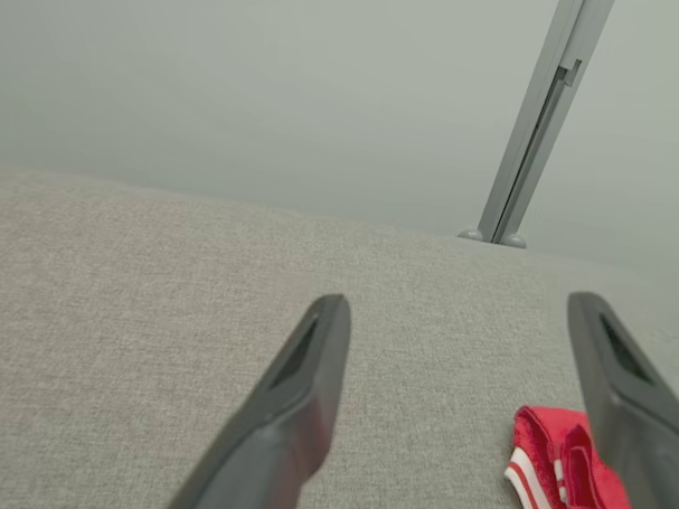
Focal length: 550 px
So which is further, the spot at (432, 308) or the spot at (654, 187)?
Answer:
the spot at (654, 187)
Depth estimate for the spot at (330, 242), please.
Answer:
422 mm
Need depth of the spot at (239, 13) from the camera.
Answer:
652 mm
